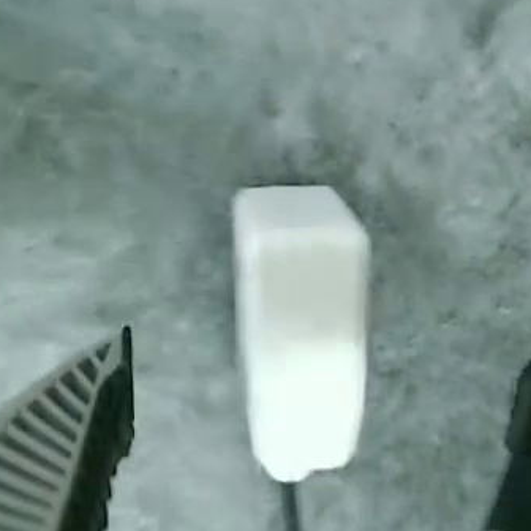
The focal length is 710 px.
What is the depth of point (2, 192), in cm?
14.8
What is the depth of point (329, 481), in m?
0.16
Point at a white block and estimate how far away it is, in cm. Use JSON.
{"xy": [301, 326], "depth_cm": 12.3}
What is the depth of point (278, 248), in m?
0.12
